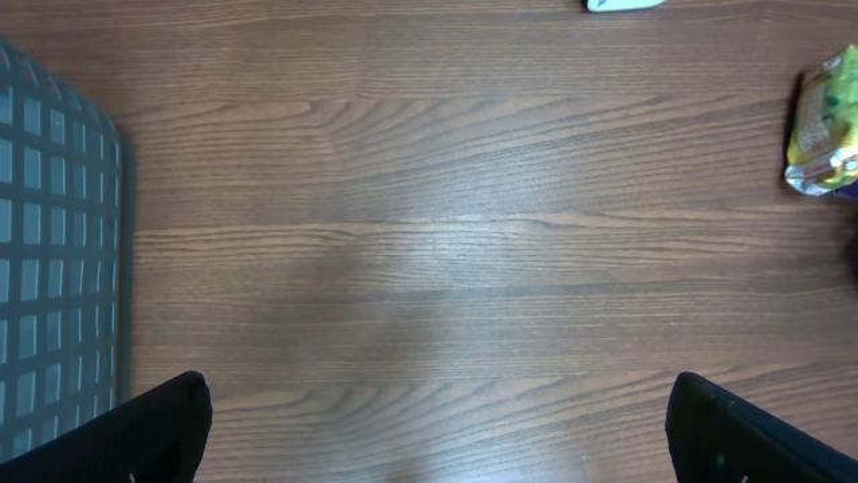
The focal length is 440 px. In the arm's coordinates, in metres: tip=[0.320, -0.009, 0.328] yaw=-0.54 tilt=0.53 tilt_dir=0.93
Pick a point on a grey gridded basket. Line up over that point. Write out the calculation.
Grey gridded basket: at (67, 161)
Where the gripper would land: (406, 300)
Gap right in the image ≈ -0.262 m
Gap up in the image ≈ 0.108 m
Image right, in the arm's axes = (cos(yaw), sin(yaw)) = (cos(-0.54), sin(-0.54)) = (0.858, -0.514)
Image up, in the arm's axes = (-sin(yaw), cos(yaw)) = (0.514, 0.858)
Move = gap right × image right + gap up × image up = -0.262 × (0.858, -0.514) + 0.108 × (0.514, 0.858) = (-0.169, 0.227) m
New position = tip + move = (0.320, -0.009) + (-0.169, 0.227) = (0.151, 0.218) m
Length of the move = √((-0.169)² + 0.227²) = 0.283 m
Lined up already (within 0.02 m)? 0.283 ≥ 0.02, so no
